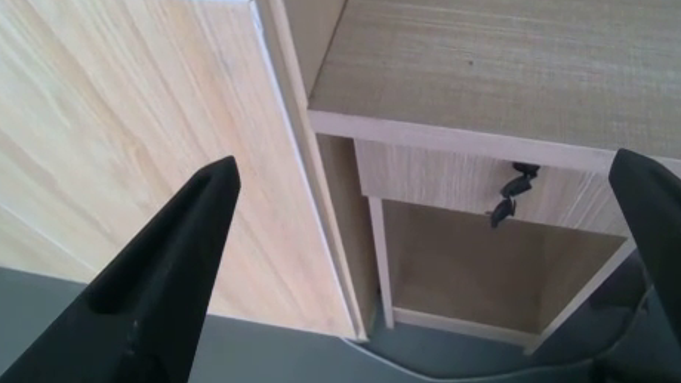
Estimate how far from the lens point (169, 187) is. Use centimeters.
47.6

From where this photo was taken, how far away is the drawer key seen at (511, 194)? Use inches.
14.3

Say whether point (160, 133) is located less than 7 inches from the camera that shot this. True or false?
False.

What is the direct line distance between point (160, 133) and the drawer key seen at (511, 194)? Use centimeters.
27.8

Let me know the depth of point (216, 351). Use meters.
0.942

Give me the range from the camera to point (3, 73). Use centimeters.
37.2

